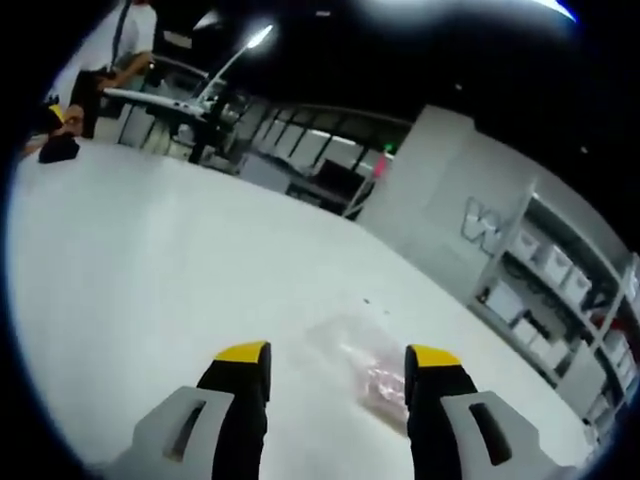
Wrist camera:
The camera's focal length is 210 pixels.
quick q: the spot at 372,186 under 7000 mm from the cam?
Yes
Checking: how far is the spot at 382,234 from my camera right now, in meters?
2.595 m
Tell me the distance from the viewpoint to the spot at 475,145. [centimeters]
207.9 cm
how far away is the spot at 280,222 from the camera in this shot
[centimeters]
41.2 cm
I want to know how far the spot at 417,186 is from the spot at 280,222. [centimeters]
237.9 cm
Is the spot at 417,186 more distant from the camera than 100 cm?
Yes
